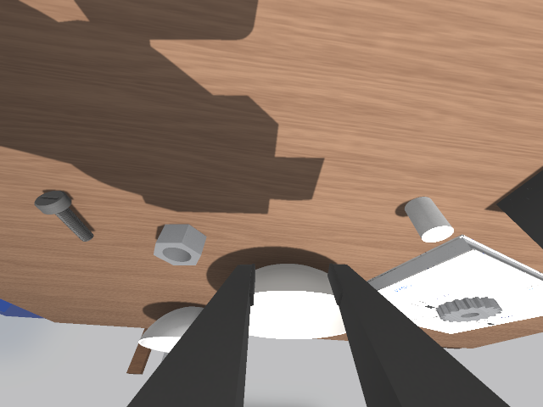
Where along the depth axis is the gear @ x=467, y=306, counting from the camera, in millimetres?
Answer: 202 millimetres
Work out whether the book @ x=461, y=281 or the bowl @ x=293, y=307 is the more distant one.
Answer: the bowl
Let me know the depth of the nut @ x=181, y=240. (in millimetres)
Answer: 143 millimetres
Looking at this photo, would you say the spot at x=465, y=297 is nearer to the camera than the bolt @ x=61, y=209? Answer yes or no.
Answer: no
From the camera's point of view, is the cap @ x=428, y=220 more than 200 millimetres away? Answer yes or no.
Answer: no
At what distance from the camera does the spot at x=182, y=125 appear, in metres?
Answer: 0.099 metres
